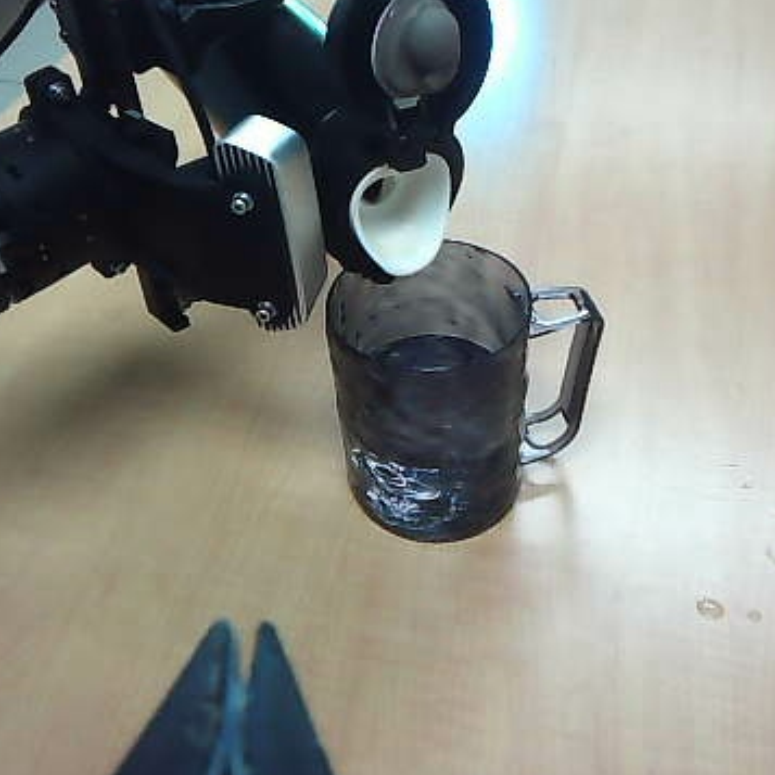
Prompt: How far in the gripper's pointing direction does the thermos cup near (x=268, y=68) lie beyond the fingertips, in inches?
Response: 10.4 inches

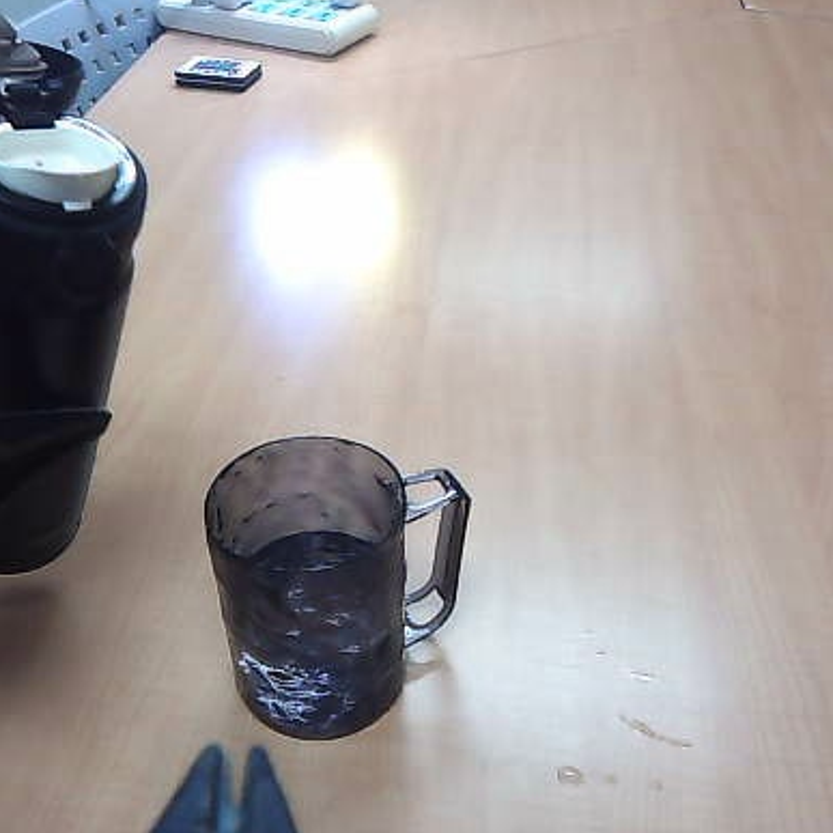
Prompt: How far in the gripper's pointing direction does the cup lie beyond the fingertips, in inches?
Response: 8.3 inches

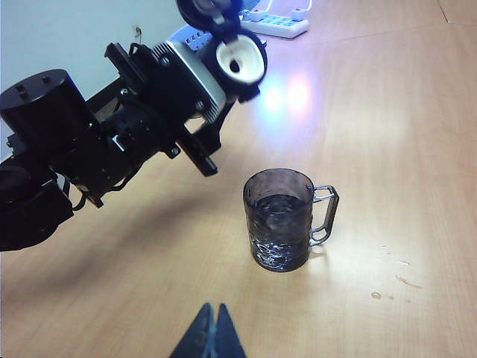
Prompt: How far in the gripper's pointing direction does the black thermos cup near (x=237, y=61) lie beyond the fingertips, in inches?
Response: 10.2 inches

